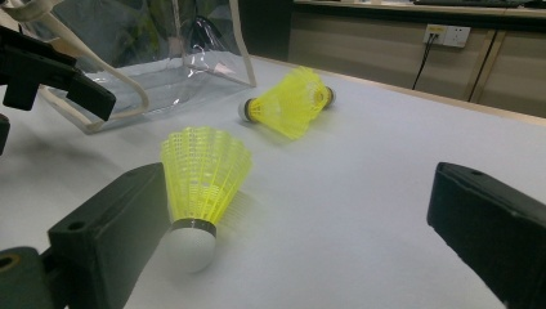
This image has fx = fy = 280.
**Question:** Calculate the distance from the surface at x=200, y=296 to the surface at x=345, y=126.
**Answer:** Around 24.1 centimeters.

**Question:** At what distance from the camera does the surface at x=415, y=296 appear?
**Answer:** Around 14.8 centimeters.

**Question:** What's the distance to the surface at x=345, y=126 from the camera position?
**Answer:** The depth is 32.5 centimeters.

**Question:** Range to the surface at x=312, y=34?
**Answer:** Approximately 178.0 centimeters.

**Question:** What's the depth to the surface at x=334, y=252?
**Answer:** 17.2 centimeters from the camera.

